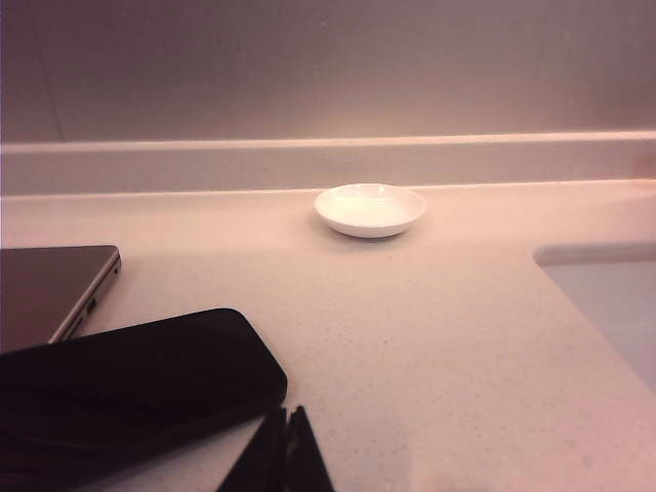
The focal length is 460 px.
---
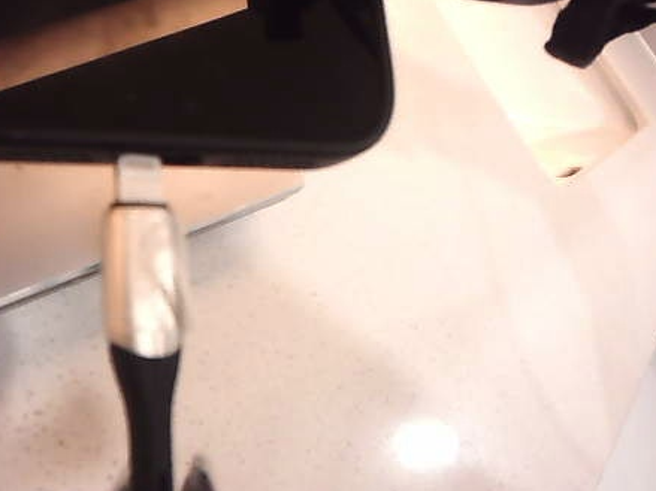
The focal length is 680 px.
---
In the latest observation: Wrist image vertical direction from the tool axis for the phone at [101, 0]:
up
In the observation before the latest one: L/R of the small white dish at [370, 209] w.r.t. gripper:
right
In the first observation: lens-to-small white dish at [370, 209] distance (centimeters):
45.5
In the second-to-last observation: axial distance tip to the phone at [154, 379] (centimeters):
10.3
